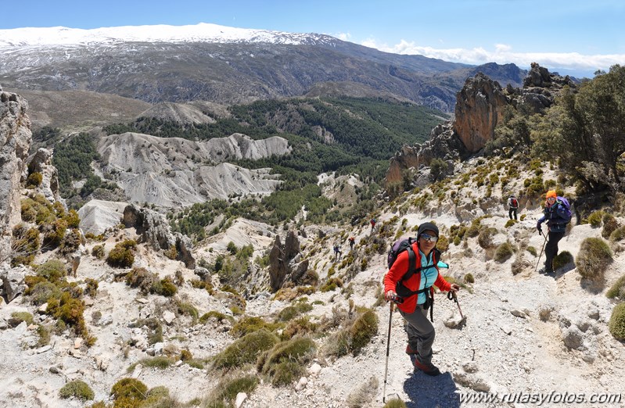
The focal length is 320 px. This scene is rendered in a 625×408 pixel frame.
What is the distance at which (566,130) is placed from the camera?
64.1 feet

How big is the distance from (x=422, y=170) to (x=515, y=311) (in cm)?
6520

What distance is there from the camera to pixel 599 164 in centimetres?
1862

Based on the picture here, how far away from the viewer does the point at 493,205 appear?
1164 inches

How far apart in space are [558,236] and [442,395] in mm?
8631

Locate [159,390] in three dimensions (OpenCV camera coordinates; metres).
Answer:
(-5.78, 7.06, 12.08)

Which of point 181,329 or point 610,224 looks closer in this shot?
point 610,224

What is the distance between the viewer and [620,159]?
75.4 ft

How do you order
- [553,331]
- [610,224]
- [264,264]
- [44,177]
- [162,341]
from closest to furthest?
[553,331] → [610,224] → [162,341] → [44,177] → [264,264]

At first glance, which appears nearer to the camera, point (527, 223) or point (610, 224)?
point (610, 224)

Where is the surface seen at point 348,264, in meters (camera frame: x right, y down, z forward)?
(4.20, 7.08, 37.25)

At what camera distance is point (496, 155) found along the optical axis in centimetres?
5244

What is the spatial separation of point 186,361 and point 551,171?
31164mm

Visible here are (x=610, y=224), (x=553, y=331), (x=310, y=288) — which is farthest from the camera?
(x=310, y=288)

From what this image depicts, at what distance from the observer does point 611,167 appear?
18422mm

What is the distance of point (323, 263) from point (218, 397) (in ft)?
116

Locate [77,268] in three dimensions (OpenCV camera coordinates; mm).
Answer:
(-15292, 4191, 20719)

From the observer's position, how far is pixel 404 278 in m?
7.38

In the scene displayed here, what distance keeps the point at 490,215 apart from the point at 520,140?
26.8 metres

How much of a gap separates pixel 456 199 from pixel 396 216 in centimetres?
999

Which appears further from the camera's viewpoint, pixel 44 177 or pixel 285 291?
pixel 285 291

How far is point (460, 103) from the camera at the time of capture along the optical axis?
7456 cm

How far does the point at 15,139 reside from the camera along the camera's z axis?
18969 millimetres
